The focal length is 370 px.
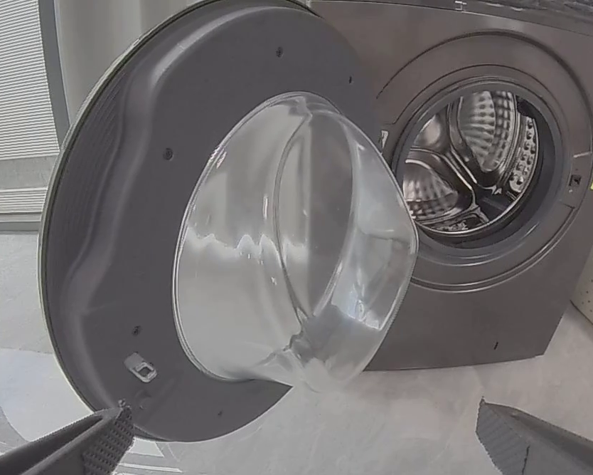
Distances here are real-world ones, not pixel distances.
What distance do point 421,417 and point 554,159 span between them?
0.56 meters

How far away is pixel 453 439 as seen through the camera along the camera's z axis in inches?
25.30

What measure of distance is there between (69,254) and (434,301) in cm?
64.5

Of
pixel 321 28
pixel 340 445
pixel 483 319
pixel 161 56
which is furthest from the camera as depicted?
pixel 483 319

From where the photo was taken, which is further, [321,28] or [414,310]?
[414,310]

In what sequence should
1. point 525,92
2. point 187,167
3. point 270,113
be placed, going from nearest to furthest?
point 187,167, point 270,113, point 525,92

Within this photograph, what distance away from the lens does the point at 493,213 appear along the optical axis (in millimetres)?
721

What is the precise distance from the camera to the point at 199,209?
256 mm

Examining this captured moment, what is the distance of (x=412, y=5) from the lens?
1.460 feet

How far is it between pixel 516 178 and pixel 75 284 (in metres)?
0.79

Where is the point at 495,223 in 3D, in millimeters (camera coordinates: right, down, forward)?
(398, -25, 687)

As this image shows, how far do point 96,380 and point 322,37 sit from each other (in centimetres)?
34.2

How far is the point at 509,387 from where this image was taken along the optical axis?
2.434 feet

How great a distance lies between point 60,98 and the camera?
1.04m

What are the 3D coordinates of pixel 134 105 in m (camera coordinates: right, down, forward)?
(-0.098, -0.079, 0.206)

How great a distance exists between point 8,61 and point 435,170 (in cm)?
145.9

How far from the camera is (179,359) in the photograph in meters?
0.28

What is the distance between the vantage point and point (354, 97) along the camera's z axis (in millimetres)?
401

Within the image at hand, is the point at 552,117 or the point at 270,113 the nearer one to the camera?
the point at 270,113

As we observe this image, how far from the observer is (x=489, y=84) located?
498mm

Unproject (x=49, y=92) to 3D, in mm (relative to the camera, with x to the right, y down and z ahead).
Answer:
(-823, -477, 1042)

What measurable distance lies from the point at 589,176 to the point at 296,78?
1.962ft

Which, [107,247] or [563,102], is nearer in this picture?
[107,247]
